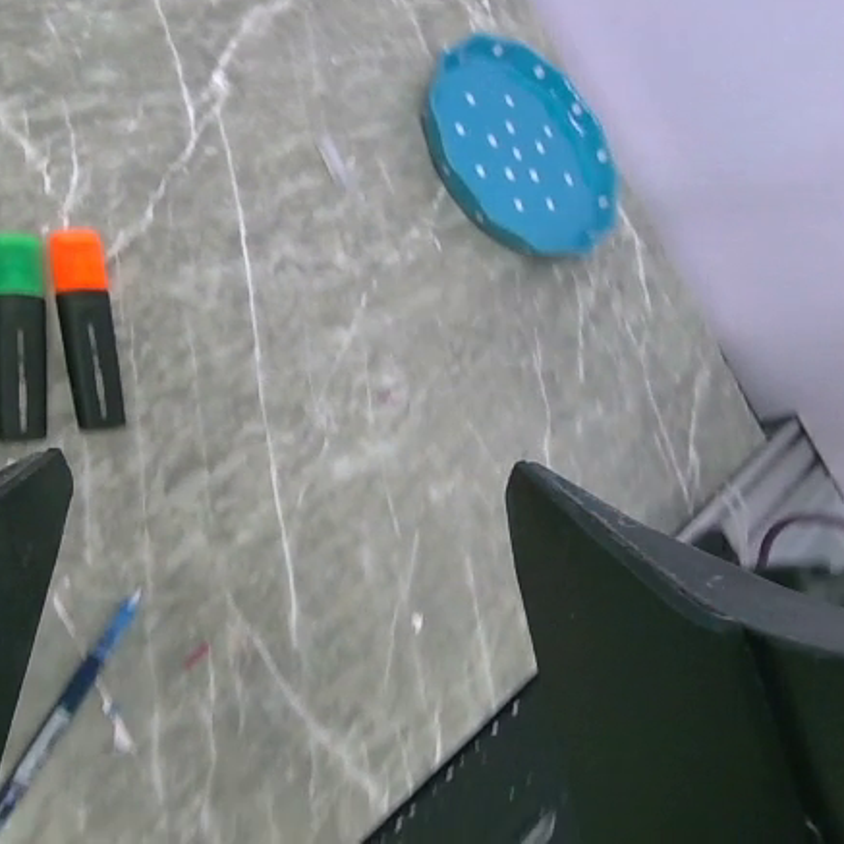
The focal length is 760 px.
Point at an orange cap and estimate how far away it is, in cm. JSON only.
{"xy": [78, 259], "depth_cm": 39.2}
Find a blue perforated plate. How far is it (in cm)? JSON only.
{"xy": [518, 145], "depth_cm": 61.2}
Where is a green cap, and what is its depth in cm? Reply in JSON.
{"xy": [14, 265], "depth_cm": 37.4}
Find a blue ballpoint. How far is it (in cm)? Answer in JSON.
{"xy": [60, 719], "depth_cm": 33.3}
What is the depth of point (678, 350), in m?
0.654
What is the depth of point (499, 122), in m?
0.609
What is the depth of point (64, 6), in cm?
45.1
